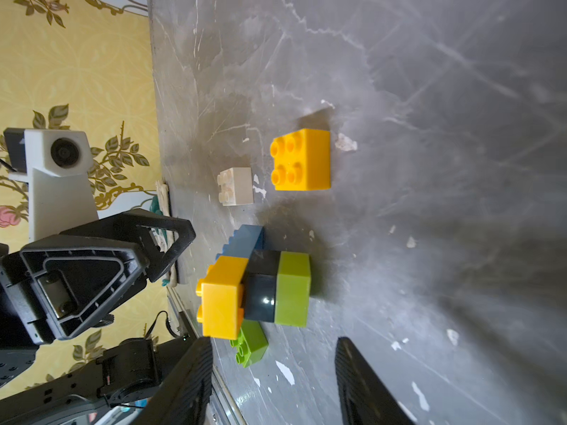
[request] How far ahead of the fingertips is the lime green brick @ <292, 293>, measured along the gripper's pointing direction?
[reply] 4.3 centimetres
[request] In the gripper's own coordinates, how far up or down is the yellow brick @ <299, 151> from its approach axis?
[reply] up by 5.7 centimetres
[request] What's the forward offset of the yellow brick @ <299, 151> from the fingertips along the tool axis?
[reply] 7.3 centimetres
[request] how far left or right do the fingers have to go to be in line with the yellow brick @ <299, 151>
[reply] right by 1.6 centimetres
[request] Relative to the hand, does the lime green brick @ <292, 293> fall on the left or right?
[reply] right
